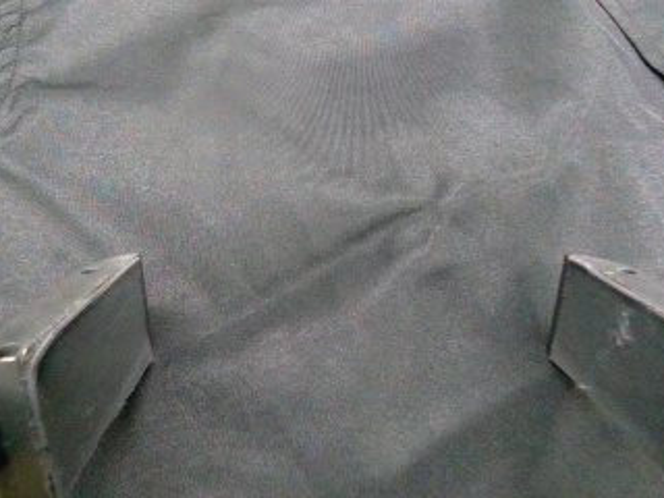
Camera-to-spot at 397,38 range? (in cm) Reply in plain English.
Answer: Roughly 13.9 cm.
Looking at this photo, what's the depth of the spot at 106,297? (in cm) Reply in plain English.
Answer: Its depth is about 7.4 cm.
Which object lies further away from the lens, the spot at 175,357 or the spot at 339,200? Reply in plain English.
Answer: The spot at 339,200.
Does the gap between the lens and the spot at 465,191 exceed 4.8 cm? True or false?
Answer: True.
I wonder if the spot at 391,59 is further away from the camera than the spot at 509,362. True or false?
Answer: True.
